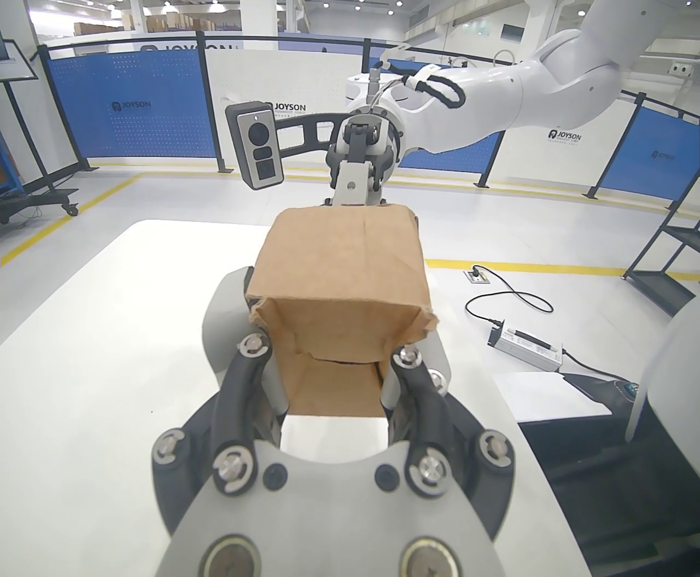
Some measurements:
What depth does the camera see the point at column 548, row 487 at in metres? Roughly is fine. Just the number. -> 0.2
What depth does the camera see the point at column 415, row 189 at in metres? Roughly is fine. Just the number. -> 2.7
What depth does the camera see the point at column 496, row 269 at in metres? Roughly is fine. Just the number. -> 1.6
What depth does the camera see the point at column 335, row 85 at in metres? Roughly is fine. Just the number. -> 2.3
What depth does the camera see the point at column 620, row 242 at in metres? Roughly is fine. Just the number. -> 2.0
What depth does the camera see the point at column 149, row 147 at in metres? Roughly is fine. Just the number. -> 2.5
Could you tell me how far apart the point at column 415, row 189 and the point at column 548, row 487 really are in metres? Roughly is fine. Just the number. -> 2.9
